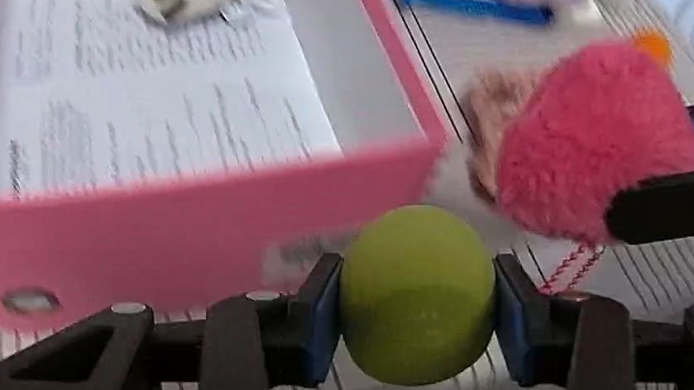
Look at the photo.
[request] If the pink box at <43, 261> were pushed to the left in the image, would it end up nearer the photo's centre?
[reply] No.
[request] If the image were rotated by four quarter turns, would the pink box at <43, 261> sit on the right or left?
[reply] Left.
